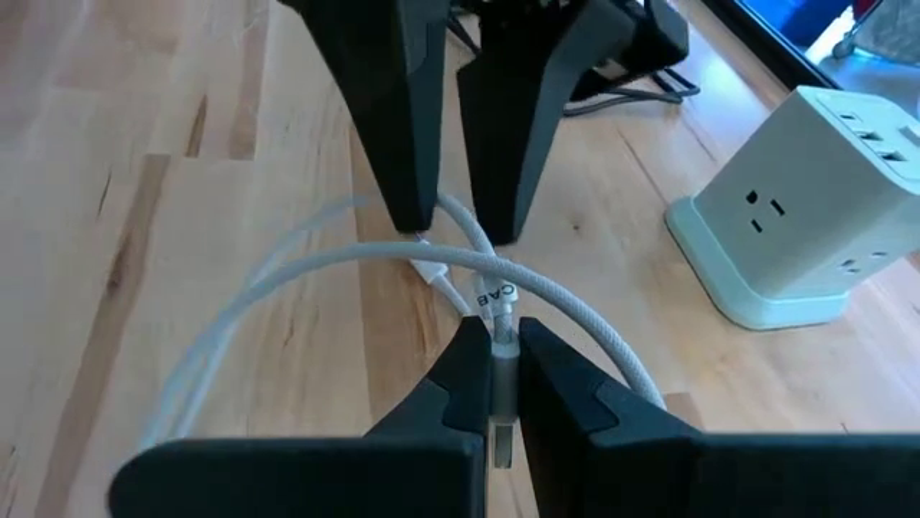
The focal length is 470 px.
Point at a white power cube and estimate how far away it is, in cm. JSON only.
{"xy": [798, 203], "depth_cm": 19.8}
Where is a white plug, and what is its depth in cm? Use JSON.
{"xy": [503, 386], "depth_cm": 9.1}
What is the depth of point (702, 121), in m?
0.347
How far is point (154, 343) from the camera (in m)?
0.153
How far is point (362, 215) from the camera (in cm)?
20.9
